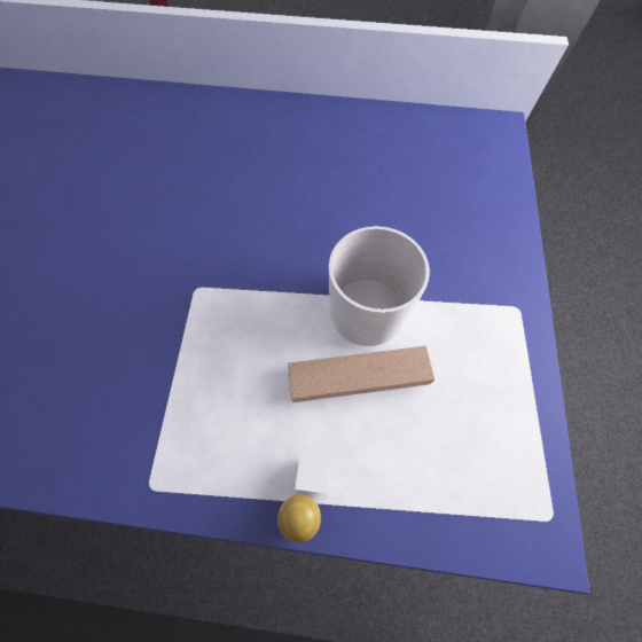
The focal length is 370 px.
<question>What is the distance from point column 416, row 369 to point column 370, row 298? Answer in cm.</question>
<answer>12 centimetres</answer>
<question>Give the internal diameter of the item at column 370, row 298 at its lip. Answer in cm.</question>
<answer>10 centimetres</answer>
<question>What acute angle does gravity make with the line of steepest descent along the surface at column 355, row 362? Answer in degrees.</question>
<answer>90 deg</answer>
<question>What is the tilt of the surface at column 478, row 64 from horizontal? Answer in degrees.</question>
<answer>90 deg</answer>
